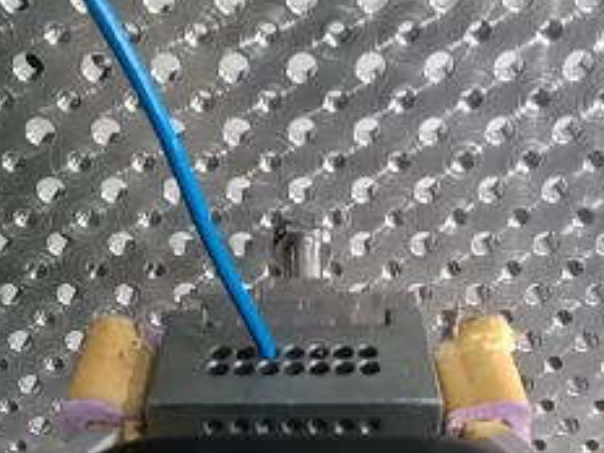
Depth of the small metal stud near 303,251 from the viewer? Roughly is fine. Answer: around 0.25 m
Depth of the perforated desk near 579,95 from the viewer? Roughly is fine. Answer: around 0.24 m
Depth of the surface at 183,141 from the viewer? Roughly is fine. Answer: around 0.24 m
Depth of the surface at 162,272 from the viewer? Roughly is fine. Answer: around 0.27 m
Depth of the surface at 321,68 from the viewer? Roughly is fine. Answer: around 0.23 m
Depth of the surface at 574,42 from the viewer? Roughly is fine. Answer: around 0.23 m
